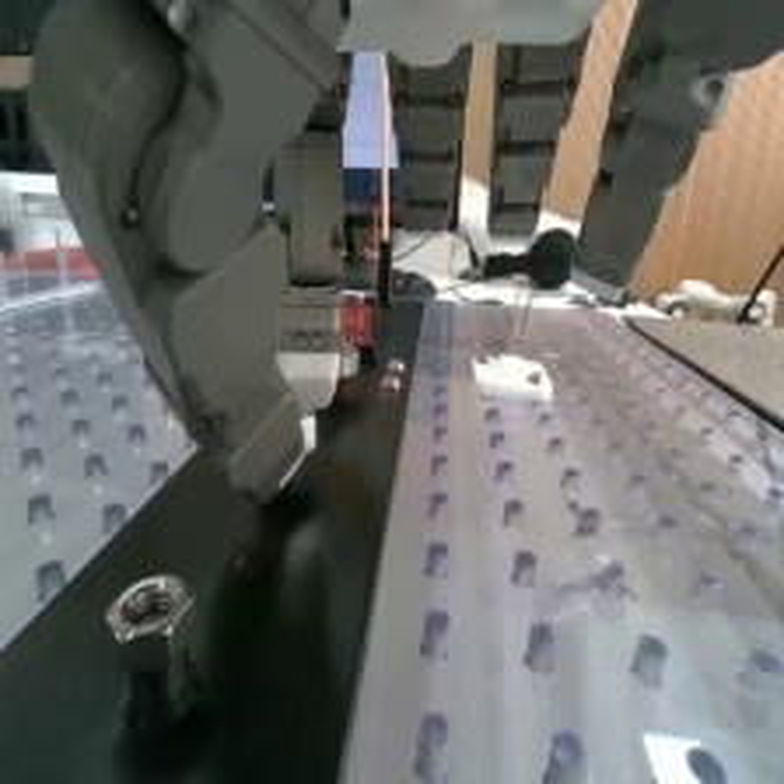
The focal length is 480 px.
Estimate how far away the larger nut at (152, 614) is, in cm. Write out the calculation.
Real size ≈ 1.4 cm
Endpoints: (140, 581), (170, 660)
Size in the image = sqrt((170 - 140)^2 + (660 - 581)^2) = 85 px
Depth = focal length * real size / size in the image = 480 * 1.4 / 85 = 7.9 cm
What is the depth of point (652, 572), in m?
0.133
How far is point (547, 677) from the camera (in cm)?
10.2
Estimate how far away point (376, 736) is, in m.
0.089
